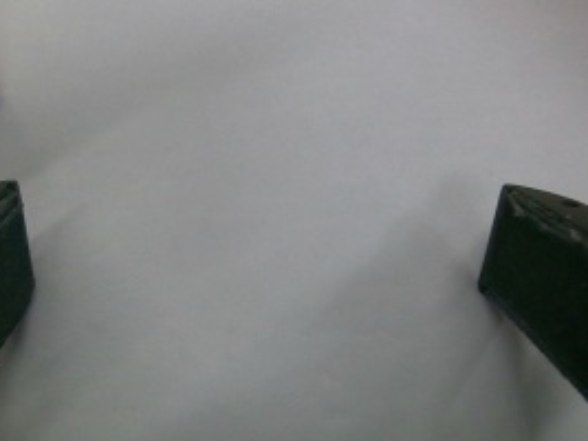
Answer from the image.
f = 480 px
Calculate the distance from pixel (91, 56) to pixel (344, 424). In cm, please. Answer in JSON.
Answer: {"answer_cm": 10.2}
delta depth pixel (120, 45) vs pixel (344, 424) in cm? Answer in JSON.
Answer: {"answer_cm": 2.5}
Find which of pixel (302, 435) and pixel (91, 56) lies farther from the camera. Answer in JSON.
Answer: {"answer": "pixel (91, 56)"}
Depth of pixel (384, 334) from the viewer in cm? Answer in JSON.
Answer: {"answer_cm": 10.0}
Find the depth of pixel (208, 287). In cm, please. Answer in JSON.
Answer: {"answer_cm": 9.7}
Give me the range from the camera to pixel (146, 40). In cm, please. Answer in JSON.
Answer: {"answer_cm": 11.8}
